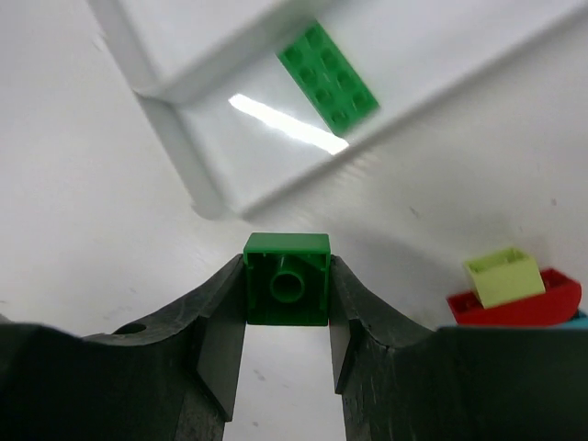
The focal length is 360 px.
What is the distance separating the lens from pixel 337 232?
0.236 metres

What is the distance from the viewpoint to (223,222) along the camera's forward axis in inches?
9.99

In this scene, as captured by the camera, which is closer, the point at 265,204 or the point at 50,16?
the point at 265,204

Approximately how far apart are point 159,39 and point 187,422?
247mm

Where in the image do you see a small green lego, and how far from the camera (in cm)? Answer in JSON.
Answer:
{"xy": [287, 292], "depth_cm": 13.7}

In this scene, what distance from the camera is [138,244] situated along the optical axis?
0.272 meters

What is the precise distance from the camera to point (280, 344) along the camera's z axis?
256 mm

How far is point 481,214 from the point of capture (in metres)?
0.216

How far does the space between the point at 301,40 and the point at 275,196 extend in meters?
0.097

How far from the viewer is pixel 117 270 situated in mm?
279

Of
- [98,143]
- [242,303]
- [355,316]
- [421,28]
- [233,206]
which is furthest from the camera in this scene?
[98,143]

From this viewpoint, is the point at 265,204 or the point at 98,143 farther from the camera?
the point at 98,143

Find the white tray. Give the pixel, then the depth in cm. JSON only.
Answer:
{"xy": [175, 119], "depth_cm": 24.0}

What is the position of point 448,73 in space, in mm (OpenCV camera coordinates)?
(85, -84, 207)

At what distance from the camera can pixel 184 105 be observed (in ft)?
0.799

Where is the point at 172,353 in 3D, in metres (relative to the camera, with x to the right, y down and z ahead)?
(-0.022, 0.023, 0.061)

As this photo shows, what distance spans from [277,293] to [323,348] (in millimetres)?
133

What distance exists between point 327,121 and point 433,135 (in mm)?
64

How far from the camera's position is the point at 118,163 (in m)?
0.267
